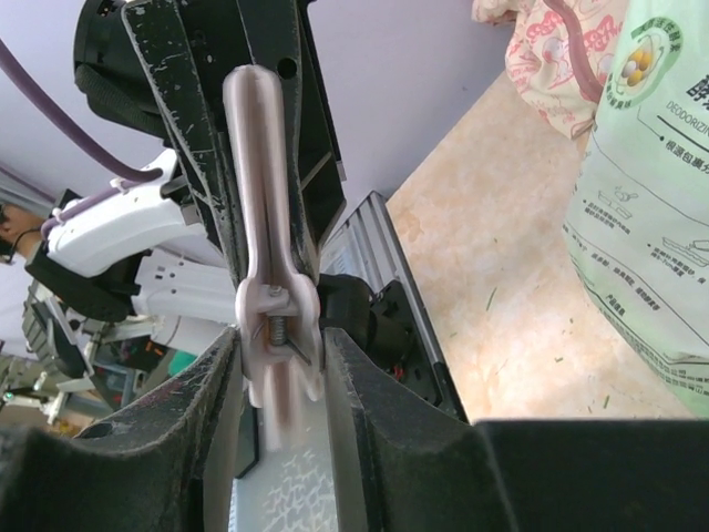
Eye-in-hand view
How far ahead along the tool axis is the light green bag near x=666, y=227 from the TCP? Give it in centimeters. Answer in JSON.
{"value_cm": 10.2}
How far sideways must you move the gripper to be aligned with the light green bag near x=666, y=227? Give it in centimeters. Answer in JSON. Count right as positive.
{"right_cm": 20.4}
